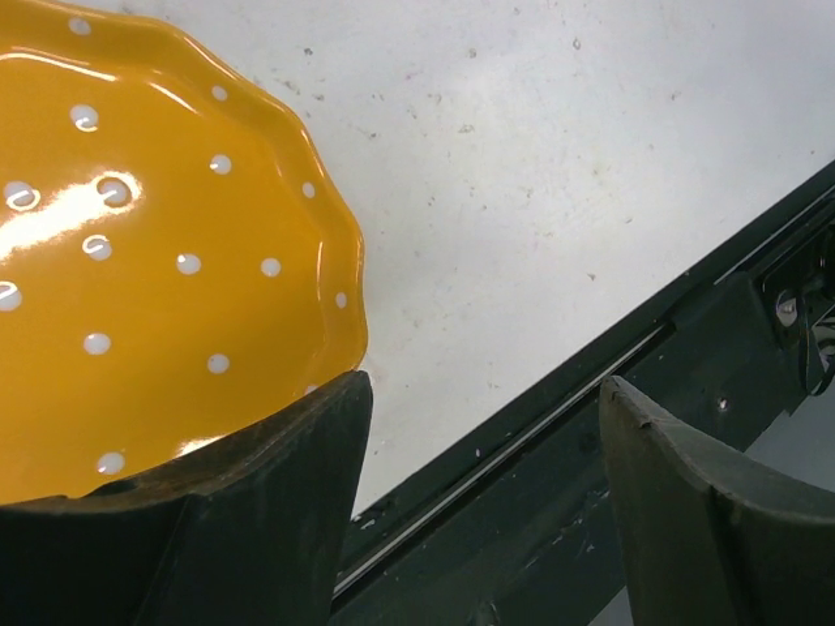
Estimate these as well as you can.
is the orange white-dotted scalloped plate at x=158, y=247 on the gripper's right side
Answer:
no
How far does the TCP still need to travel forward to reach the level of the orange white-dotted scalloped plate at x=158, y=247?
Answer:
7.2 centimeters
